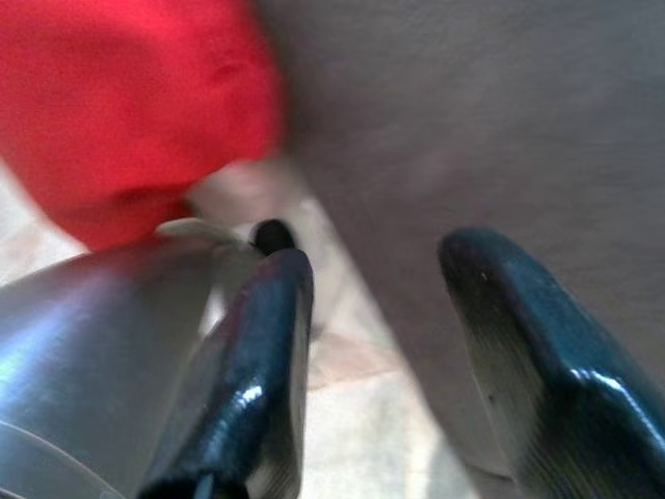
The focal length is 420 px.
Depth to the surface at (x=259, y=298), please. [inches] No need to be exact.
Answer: 3 inches
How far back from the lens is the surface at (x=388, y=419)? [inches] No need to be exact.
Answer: 27 inches
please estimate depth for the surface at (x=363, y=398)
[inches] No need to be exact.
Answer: 26 inches
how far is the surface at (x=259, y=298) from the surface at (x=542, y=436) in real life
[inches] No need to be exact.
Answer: 2 inches
